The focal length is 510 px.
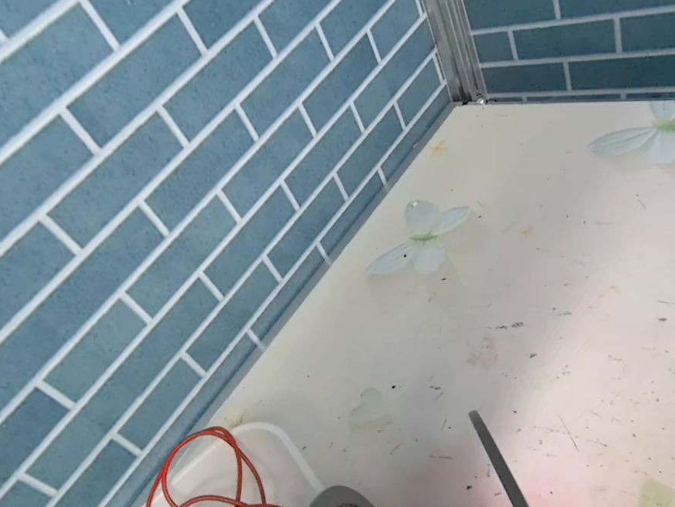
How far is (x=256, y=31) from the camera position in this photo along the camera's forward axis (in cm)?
51.8

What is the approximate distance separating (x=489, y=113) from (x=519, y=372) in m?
0.356

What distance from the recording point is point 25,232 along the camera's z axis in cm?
40.9

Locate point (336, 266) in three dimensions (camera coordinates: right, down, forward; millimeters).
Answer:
(1, 18, 563)

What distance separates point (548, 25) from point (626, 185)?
0.809 feet

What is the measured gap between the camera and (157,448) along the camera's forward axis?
0.501 meters

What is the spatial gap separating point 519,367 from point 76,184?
0.365m

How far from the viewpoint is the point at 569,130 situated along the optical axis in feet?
1.769

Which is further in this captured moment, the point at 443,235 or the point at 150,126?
the point at 443,235

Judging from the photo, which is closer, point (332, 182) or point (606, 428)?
point (606, 428)

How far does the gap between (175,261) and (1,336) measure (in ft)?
0.471

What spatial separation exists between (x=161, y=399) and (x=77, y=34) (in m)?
0.289

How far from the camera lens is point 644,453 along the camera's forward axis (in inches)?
11.35

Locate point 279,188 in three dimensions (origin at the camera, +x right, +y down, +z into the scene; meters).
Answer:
(-0.059, -0.058, 0.558)

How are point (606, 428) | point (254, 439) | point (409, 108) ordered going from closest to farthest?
1. point (606, 428)
2. point (254, 439)
3. point (409, 108)

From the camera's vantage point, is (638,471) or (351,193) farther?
(351,193)

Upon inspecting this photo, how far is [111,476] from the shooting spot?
1.551 feet

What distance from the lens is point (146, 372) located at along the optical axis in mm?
484

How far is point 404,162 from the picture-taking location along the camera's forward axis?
676 mm

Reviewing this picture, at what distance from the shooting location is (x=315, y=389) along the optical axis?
0.454 meters

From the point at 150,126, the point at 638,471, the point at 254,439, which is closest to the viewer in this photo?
the point at 638,471

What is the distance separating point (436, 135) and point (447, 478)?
1.383 ft

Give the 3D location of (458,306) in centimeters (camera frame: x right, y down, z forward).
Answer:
(10.7, 4.6, 44.2)
